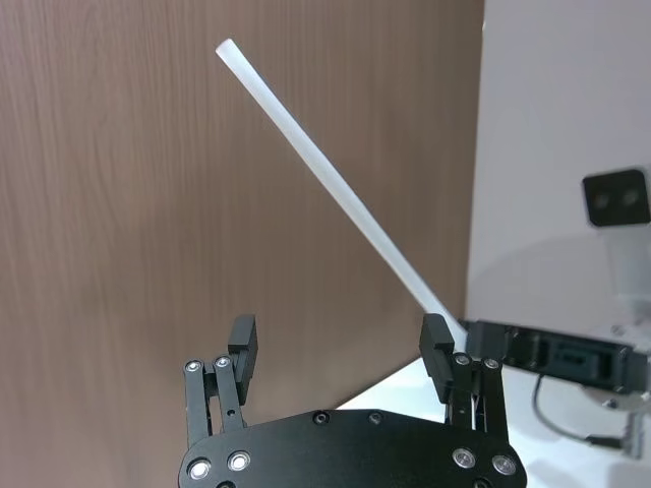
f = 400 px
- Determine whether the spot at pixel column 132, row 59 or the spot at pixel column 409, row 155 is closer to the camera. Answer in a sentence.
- The spot at pixel column 132, row 59 is nearer the lens.
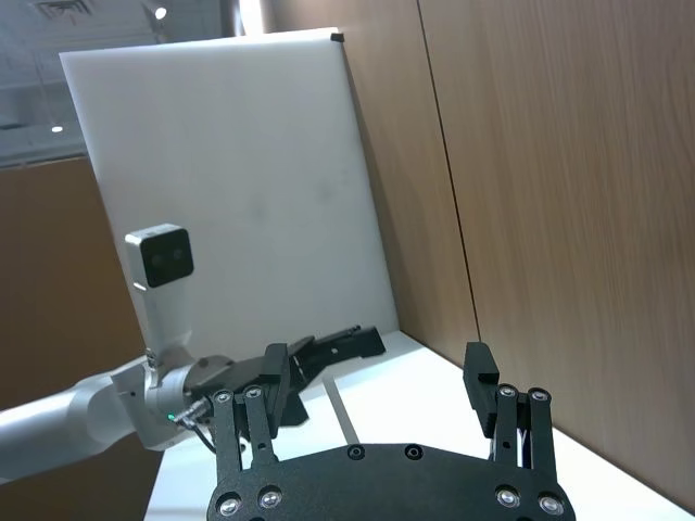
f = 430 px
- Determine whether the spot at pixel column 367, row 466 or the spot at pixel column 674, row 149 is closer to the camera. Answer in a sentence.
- The spot at pixel column 367, row 466 is nearer the lens.
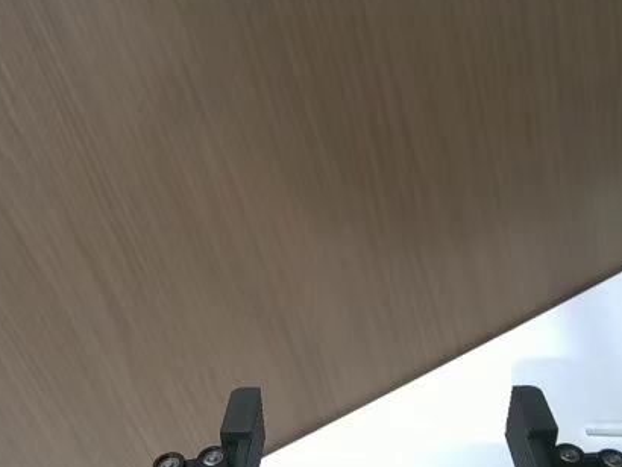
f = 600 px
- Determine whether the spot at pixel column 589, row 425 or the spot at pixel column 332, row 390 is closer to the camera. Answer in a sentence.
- The spot at pixel column 589, row 425 is nearer the lens.
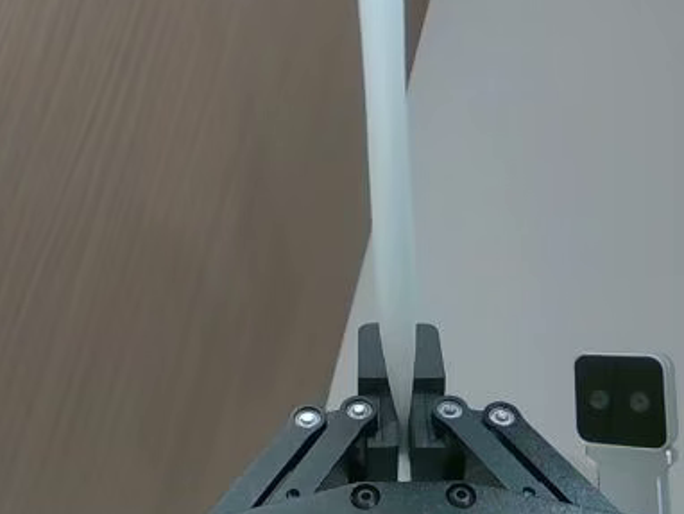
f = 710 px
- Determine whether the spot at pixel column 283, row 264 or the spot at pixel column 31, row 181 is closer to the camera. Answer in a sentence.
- The spot at pixel column 31, row 181 is nearer the lens.
